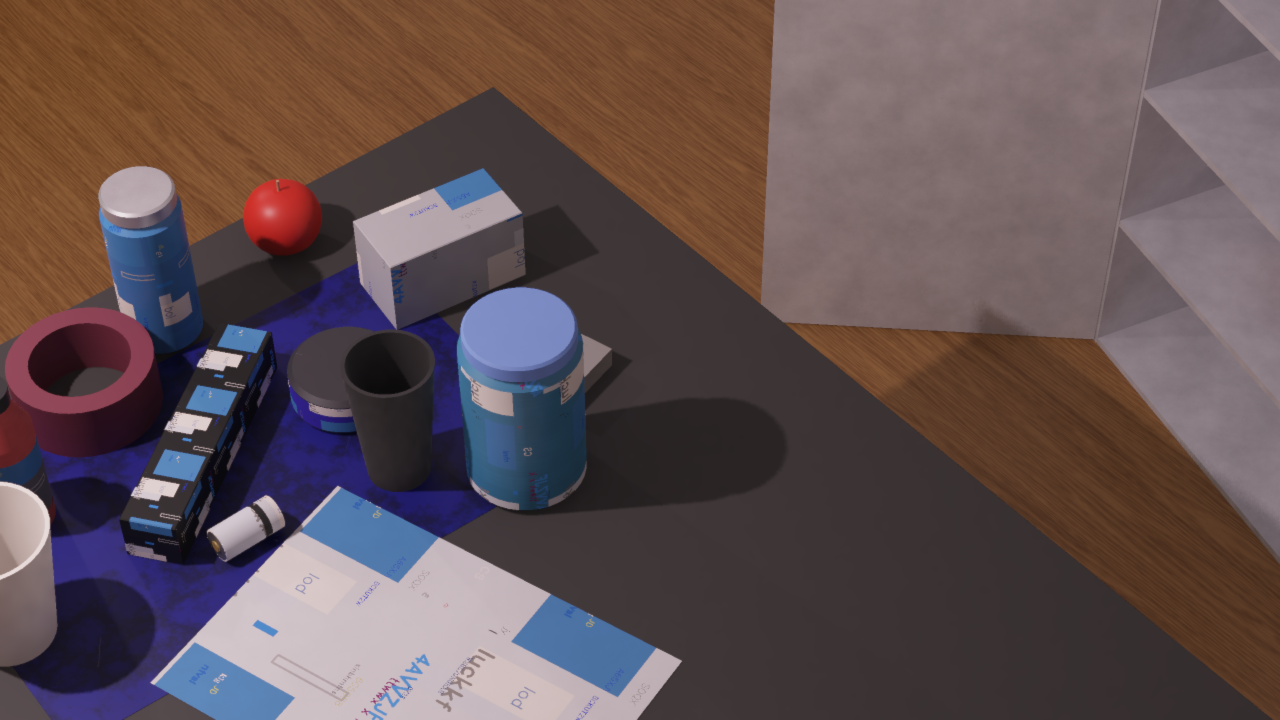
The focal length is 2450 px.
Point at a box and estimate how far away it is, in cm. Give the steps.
Pixel: (440, 248)
Edge pixels: (360, 281), (522, 214)
Size in the image = √((522 - 360)² + (281 - 214)²) = 175 px
Real size ≈ 14.0 cm
Distance from the camera = focal length · real size / size in the image = 2450 · 14.0 / 175 = 196.0 cm
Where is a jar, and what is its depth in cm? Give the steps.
Pixel: (151, 255)
Edge pixels: (110, 267), (189, 252)
Size in the image = √((189 - 110)² + (267 - 252)²) = 80 px
Real size ≈ 5.9 cm
Distance from the camera = focal length · real size / size in the image = 2450 · 5.9 / 80 = 180.7 cm
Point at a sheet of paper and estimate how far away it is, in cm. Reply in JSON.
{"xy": [404, 636], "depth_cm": 170.1}
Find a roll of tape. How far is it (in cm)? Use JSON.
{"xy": [77, 350], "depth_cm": 186.5}
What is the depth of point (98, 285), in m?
3.025
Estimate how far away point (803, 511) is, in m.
1.780
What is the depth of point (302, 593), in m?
1.728
